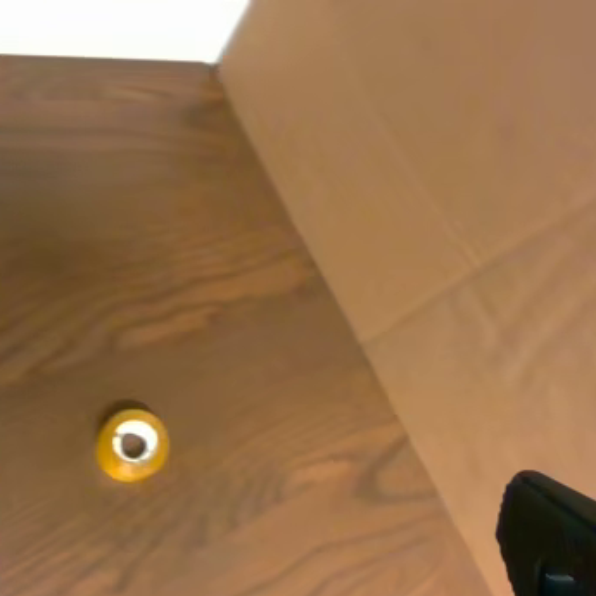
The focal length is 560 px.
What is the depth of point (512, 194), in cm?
46.5
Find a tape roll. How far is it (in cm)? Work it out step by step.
Position in the image: (132, 441)
Opposite edges: (133, 408), (133, 481)
Apparent span = 481 − 408 = 73 px
True span ≈ 5.7 cm
Depth = focal length × true span / apparent span = 560 × 5.7 / 73 = 43.7 cm
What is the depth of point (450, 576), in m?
0.549
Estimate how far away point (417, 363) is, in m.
0.579
